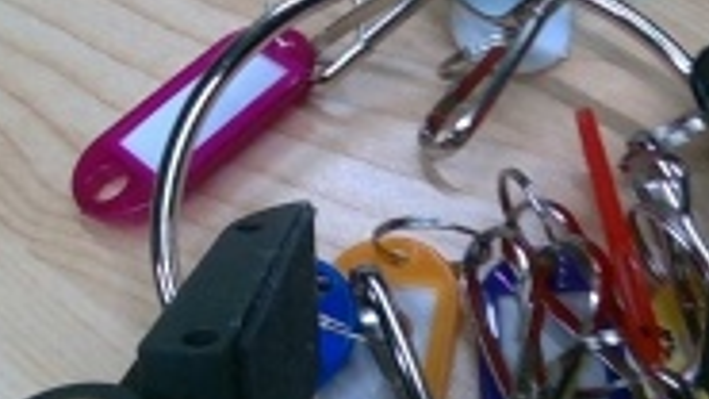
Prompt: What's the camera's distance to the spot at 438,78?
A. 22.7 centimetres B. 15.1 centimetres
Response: B. 15.1 centimetres

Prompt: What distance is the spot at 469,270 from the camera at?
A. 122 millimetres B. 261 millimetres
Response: A. 122 millimetres

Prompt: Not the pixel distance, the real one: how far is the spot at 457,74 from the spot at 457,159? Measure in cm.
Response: 1.5 centimetres.

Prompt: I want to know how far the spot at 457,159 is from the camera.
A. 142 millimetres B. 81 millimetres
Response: A. 142 millimetres

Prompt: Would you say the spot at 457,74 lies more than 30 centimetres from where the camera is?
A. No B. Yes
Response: A. No

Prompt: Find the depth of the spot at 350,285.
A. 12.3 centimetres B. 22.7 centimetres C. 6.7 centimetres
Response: A. 12.3 centimetres

